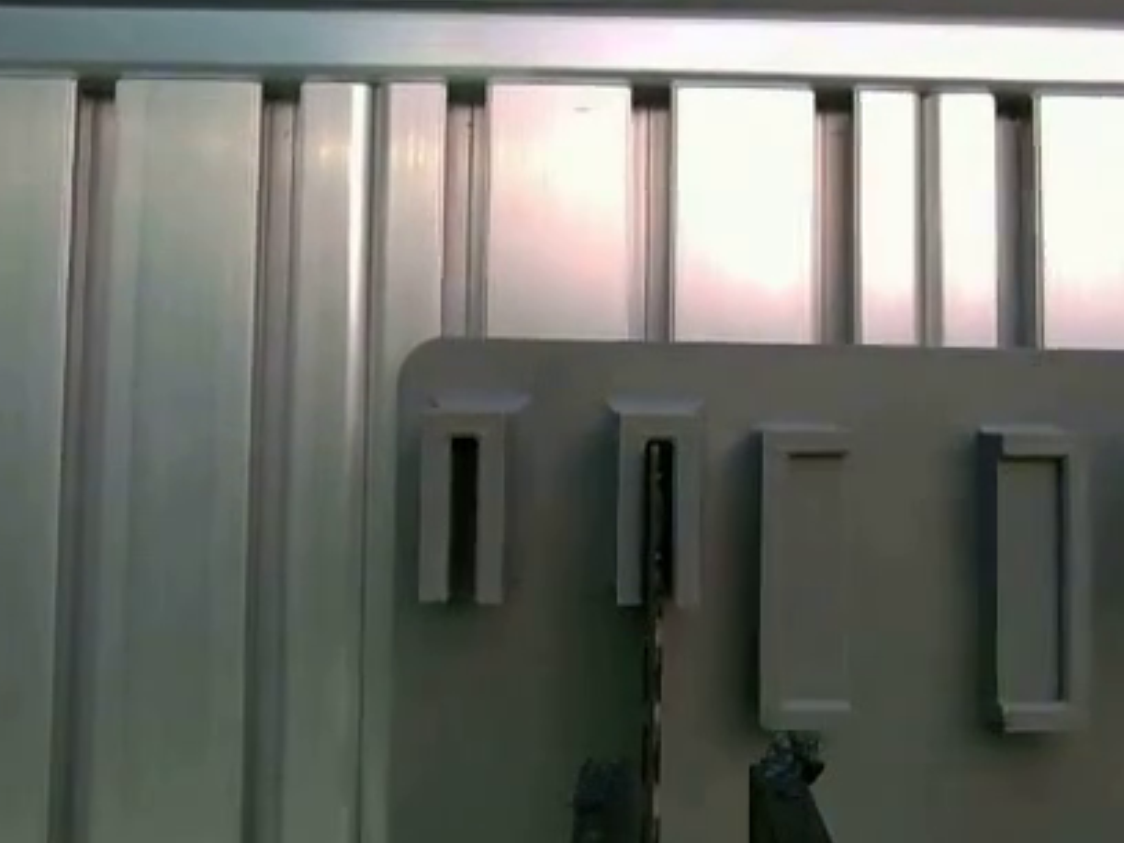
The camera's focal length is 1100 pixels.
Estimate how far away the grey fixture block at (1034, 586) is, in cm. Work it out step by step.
Physical size ≈ 5.9 cm
Edges: (1034, 428), (1034, 731)
Apparent size = 731 − 428 = 303 px
Distance from the camera = focal length × physical size / apparent size = 1100 × 5.9 / 303 = 21.4 cm
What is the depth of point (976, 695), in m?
0.222
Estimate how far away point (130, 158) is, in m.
0.230
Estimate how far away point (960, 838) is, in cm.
22.1
